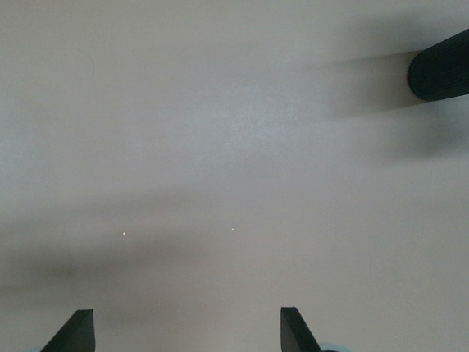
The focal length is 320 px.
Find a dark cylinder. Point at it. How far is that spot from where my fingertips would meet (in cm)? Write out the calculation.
Where the fingertips would meet: at (187, 313), depth ≈ 16.4 cm
Dark cylinder: at (439, 71), depth ≈ 50.2 cm
Forward = object depth - fingertip depth = 50.2 - 16.4 = 33.8 cm
Right of the fingertips ≈ 37.9 cm
Down from the fingertips ≈ -26.2 cm
Straight-line distance = √(forward² + right² + down²) = √(33.8² + 37.9² + (-26.2)²) = 57.1 cm
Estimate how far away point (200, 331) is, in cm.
63.8
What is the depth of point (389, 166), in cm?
60.3
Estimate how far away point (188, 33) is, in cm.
56.6
